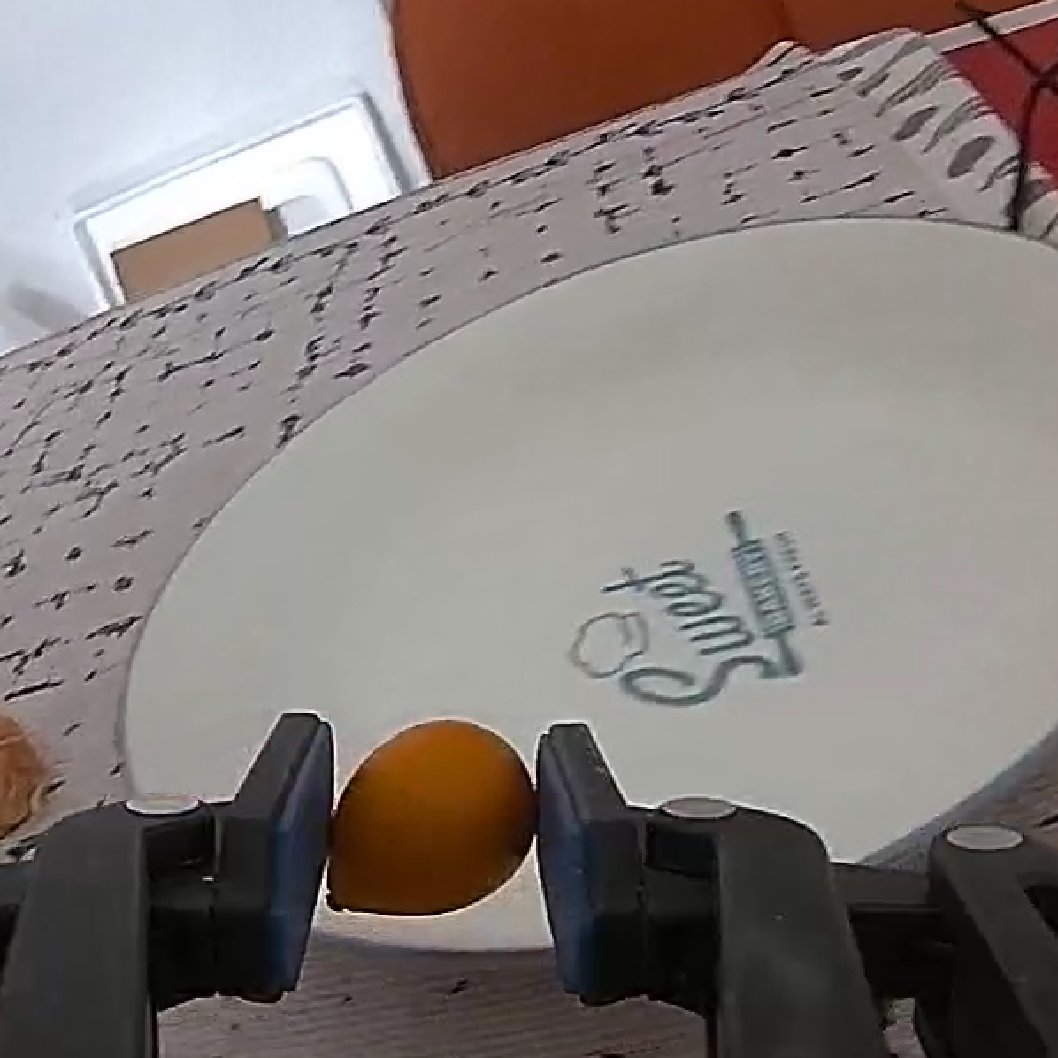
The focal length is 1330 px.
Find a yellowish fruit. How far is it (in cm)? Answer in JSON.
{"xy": [436, 816], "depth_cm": 11.9}
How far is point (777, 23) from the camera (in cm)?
77.5
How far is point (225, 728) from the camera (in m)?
0.243
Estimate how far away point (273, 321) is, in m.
0.495
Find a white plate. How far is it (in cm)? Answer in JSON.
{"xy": [828, 513], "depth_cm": 25.9}
